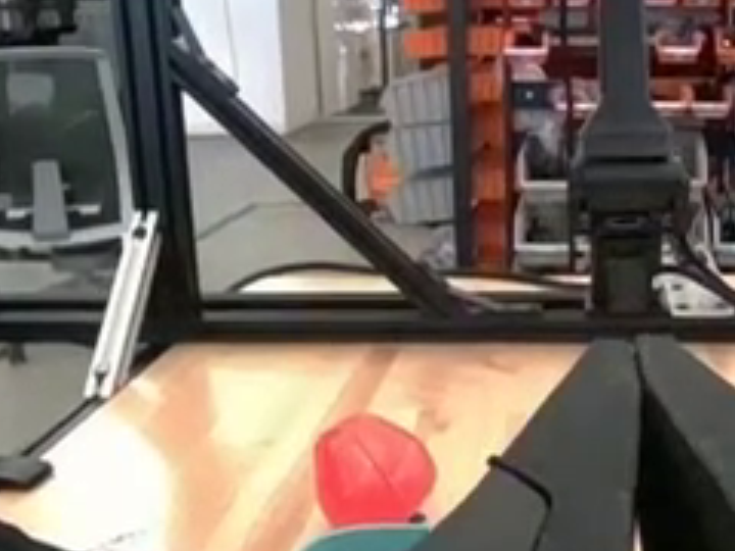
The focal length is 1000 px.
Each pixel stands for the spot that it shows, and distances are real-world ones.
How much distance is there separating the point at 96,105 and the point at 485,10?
4.316ft

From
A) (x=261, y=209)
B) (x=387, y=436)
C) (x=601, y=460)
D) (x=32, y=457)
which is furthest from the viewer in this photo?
(x=261, y=209)

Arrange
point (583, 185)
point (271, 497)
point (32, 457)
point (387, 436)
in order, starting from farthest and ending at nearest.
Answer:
point (583, 185), point (32, 457), point (271, 497), point (387, 436)

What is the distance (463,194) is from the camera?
2.613m

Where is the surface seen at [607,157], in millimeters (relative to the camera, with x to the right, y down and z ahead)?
(175, -85, 701)

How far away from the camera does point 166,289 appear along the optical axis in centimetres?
79.4

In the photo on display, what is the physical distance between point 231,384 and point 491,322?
19.3 cm

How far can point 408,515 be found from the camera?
487mm

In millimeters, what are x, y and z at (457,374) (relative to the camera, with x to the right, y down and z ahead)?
(65, 68, 692)

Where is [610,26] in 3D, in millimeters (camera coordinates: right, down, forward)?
(181, -185, 709)

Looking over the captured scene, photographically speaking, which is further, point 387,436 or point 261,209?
point 261,209

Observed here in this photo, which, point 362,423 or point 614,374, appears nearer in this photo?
point 614,374

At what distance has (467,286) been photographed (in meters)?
0.843

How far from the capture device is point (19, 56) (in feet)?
10.867

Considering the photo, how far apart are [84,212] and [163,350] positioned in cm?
248.3

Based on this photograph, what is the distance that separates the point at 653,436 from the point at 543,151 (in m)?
2.534

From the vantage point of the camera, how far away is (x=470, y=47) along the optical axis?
2.549 m

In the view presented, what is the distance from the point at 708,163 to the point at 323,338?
1.658m

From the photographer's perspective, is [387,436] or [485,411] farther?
[485,411]

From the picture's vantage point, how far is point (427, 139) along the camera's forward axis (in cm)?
276.4

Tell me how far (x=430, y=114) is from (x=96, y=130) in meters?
1.083

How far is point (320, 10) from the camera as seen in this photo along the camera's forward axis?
4.807m

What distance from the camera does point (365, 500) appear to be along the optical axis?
18.95 inches
